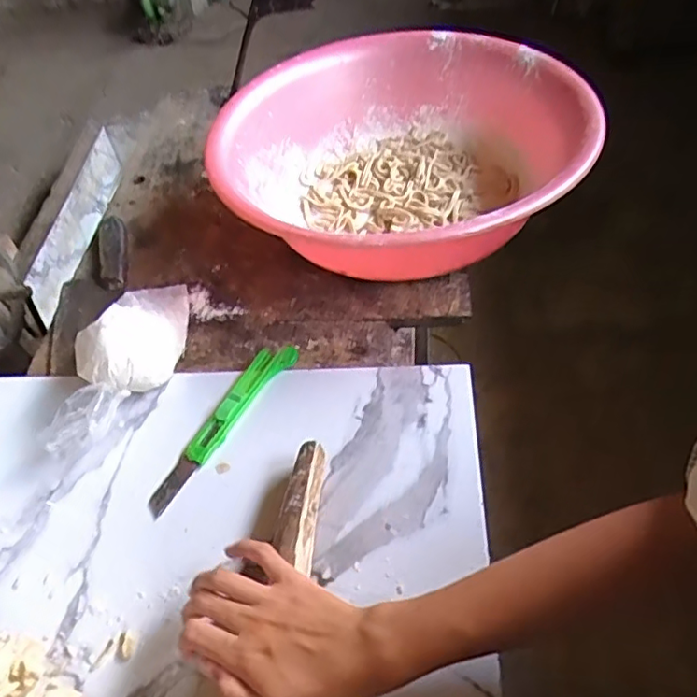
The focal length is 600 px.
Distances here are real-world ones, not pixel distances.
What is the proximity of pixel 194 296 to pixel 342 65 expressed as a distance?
358 mm

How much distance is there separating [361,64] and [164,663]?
2.295ft

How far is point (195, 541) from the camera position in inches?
18.97

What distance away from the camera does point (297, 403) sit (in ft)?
1.78

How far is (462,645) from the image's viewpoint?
348mm

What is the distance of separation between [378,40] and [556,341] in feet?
3.94

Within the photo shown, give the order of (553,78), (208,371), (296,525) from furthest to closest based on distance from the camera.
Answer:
(553,78), (208,371), (296,525)

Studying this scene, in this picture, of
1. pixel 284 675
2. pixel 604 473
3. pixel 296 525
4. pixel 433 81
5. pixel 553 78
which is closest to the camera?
pixel 284 675

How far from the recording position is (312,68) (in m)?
0.76

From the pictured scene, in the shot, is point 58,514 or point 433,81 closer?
point 58,514

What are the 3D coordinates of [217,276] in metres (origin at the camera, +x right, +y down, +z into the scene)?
(-0.152, -0.084, 0.691)

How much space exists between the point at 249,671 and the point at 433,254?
37.7 centimetres

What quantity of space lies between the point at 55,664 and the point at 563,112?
74.1 centimetres

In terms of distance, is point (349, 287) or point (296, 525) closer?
point (296, 525)

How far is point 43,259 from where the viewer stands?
1.83m

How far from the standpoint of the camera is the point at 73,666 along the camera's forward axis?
16.89 inches

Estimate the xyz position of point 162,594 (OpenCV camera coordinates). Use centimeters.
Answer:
(-14.2, 18.8, 45.5)

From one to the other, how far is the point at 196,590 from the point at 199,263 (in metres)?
0.41

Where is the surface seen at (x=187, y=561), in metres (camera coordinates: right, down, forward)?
(-0.127, 0.168, 0.471)

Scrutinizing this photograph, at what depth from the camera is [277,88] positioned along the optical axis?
2.437 feet

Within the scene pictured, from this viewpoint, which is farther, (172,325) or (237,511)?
(172,325)

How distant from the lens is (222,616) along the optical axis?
1.258 feet

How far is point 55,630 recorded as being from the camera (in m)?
0.45
